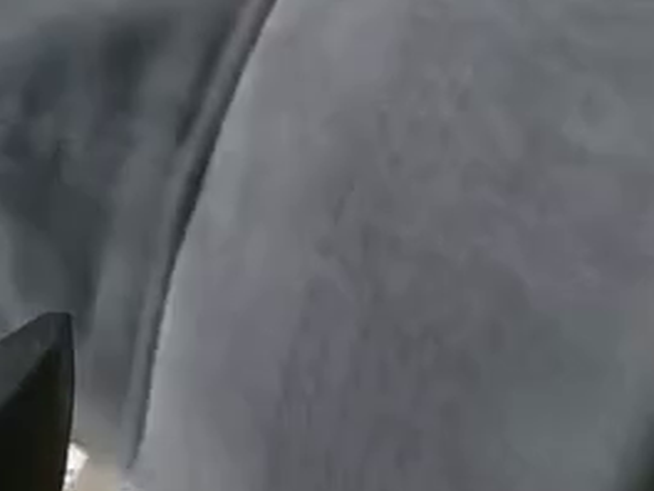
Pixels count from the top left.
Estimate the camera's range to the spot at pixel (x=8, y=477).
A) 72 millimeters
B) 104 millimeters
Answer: A
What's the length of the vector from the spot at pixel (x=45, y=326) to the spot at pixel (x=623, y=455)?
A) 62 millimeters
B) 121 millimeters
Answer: A
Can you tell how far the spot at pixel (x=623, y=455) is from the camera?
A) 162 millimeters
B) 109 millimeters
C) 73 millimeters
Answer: C
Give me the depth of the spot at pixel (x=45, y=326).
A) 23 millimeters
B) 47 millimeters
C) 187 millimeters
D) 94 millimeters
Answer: D
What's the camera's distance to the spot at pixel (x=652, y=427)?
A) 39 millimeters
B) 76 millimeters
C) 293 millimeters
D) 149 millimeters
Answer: B
